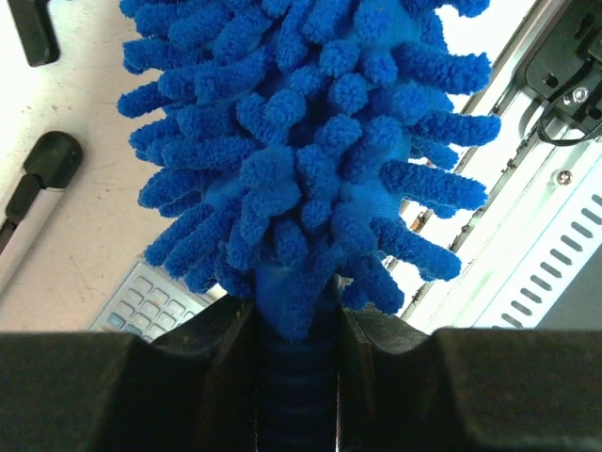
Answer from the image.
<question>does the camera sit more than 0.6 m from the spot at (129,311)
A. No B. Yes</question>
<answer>A</answer>
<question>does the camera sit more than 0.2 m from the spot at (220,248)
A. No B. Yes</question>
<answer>A</answer>
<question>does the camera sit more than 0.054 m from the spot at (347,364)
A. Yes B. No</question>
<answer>A</answer>
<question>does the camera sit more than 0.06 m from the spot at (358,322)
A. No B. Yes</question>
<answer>B</answer>
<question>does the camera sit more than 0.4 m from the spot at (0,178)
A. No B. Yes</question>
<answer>A</answer>
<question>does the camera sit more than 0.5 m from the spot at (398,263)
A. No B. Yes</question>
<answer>A</answer>
